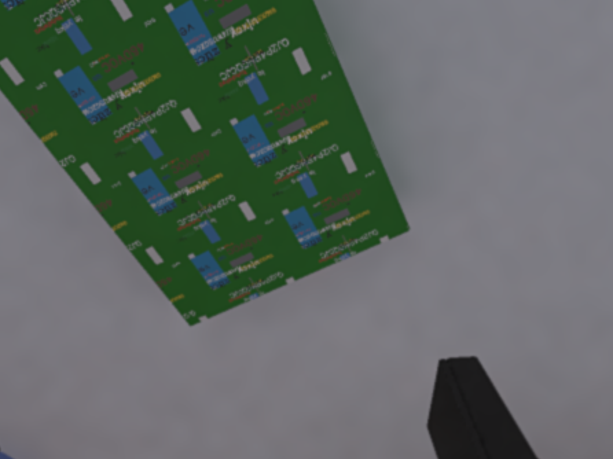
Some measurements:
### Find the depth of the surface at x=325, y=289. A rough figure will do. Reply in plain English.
The surface at x=325, y=289 is at a depth of 0.37 m.

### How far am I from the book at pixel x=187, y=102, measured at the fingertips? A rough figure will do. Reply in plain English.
From the fingertips, the distance to the book at pixel x=187, y=102 comes to 0.18 m.

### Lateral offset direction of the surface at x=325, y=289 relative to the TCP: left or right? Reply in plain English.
Relative to my fingers, the surface at x=325, y=289 is on my right.

